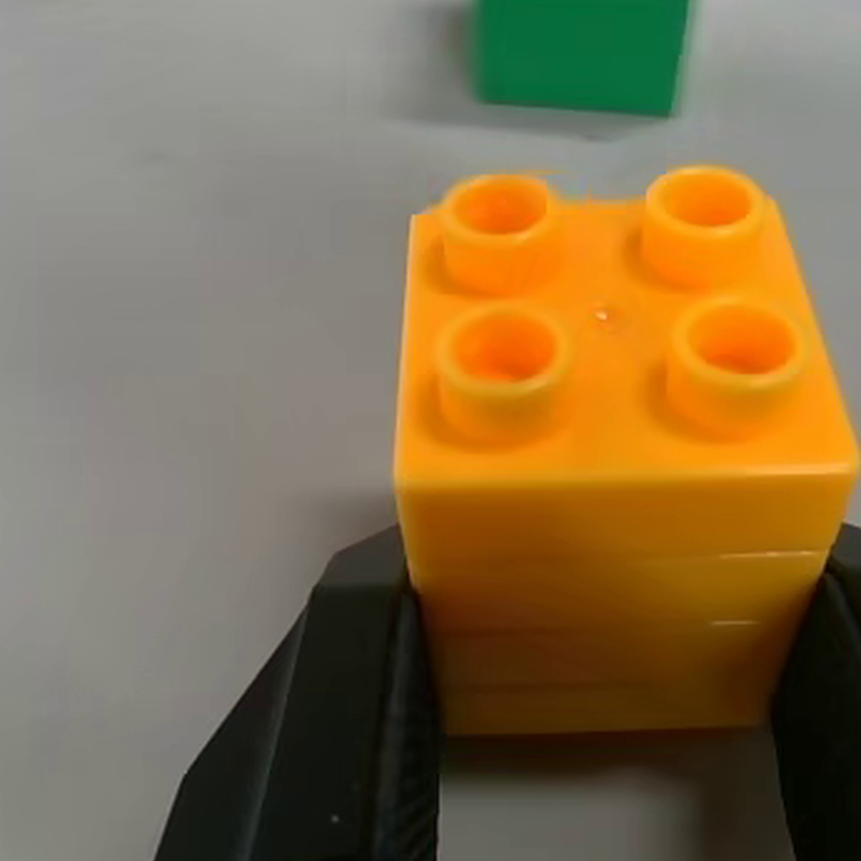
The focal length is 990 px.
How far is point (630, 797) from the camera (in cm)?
9.1
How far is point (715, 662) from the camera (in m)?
0.09
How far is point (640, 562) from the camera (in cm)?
7.7
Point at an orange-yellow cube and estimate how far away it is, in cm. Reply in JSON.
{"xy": [620, 447], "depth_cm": 7.3}
